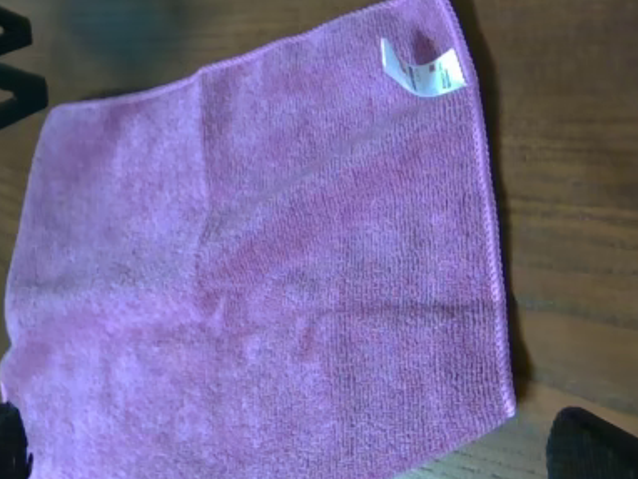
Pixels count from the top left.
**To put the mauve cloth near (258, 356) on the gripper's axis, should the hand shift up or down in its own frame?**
down

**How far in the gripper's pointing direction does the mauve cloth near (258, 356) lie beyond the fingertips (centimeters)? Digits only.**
13.8

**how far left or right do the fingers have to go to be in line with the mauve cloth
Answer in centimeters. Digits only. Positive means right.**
-1.1

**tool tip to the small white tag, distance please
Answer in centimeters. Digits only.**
17.7

